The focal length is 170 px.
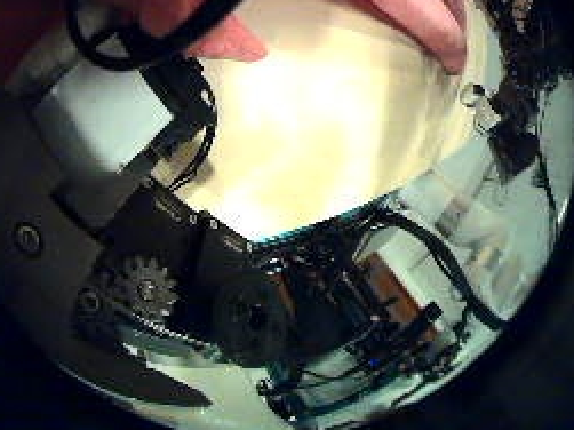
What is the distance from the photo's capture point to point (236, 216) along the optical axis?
15.8cm

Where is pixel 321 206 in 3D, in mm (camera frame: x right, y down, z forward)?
(37, -8, 199)

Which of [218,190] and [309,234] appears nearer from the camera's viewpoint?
[218,190]

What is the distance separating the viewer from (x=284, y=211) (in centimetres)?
17.8

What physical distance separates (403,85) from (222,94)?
0.172m

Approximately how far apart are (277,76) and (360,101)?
0.077 meters

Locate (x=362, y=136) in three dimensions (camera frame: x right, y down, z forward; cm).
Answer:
(7.2, -6.5, 14.4)

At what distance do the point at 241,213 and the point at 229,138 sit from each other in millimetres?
76

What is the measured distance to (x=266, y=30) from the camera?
5.3 cm

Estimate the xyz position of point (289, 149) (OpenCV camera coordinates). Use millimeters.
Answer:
(2, -47, 122)

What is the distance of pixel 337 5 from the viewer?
50 millimetres

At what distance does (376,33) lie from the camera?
7.2 cm

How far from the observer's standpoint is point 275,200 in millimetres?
160

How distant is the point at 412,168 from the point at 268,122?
267 mm

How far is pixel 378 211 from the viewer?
1.360 ft

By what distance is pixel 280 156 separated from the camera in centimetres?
12.4

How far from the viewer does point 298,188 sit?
0.160m

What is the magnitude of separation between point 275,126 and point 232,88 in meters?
0.040

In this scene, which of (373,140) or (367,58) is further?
(373,140)

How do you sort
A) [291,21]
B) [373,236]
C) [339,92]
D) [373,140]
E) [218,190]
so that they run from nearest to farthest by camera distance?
[291,21]
[339,92]
[218,190]
[373,140]
[373,236]

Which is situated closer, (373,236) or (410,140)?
(410,140)

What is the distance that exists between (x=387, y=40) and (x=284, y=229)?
0.688 feet

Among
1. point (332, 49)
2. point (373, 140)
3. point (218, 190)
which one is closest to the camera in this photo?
point (332, 49)
